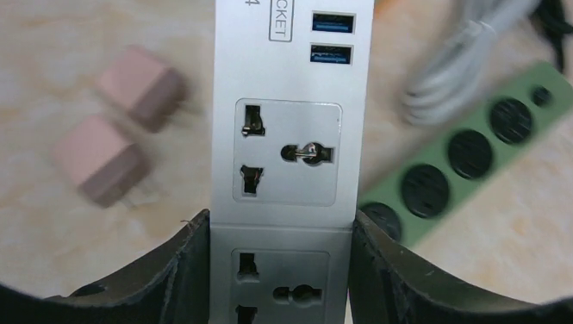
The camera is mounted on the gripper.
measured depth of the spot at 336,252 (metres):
0.127
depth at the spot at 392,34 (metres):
0.311
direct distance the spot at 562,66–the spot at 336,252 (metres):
0.312
